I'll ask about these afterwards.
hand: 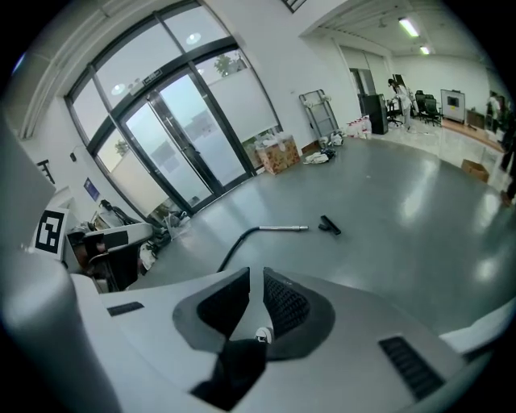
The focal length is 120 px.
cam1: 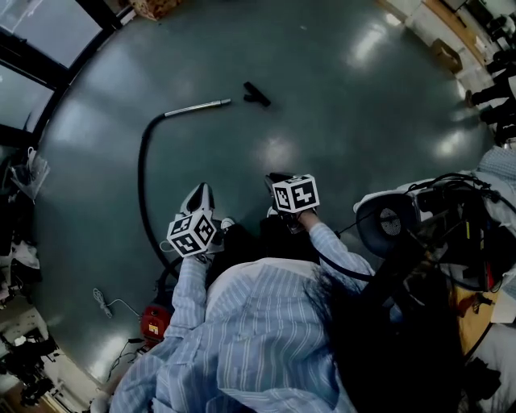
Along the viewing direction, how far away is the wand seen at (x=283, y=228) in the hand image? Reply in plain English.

The wand seen at (x=283, y=228) in the hand image sits 1.13 meters from the camera.

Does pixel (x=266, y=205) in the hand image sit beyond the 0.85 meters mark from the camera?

Yep

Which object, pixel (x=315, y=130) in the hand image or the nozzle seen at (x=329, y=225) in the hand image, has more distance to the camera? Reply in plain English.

Of the pair pixel (x=315, y=130) in the hand image and the nozzle seen at (x=329, y=225) in the hand image, the one farther out is pixel (x=315, y=130) in the hand image.

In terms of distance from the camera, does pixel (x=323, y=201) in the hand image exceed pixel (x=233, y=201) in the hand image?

Nope

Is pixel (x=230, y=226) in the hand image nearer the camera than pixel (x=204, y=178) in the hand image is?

Yep

